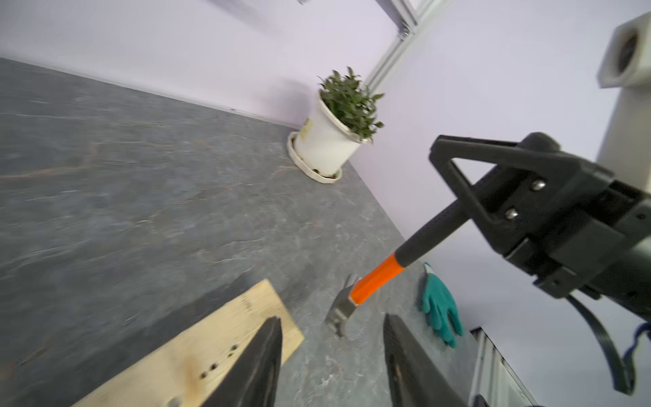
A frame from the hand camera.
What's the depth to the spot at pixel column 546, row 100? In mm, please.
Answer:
518
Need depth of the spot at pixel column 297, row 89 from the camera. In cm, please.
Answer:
65.6
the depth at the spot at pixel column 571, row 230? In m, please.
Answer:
0.110
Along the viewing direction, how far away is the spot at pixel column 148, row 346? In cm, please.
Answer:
20.7
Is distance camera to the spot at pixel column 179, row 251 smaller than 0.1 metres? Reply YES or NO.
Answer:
NO.
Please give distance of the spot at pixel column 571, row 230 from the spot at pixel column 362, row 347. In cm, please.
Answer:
31.7
